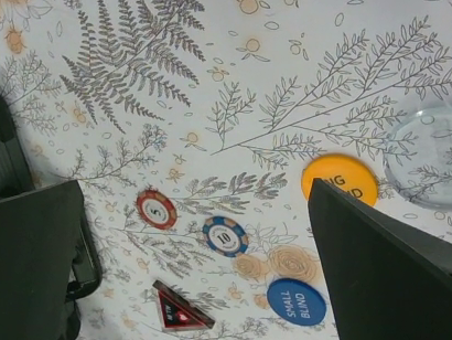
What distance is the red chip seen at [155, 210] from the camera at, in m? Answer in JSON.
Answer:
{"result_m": 0.376}
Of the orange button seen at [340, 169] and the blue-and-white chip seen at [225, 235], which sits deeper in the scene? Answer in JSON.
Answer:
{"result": "blue-and-white chip"}
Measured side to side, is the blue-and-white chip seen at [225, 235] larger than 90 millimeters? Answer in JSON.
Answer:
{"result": false}
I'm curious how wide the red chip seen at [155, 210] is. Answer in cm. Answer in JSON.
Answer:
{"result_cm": 3.8}
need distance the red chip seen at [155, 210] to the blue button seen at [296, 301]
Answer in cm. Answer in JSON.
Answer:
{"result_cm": 13.8}
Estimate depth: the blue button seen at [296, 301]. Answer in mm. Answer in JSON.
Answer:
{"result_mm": 350}
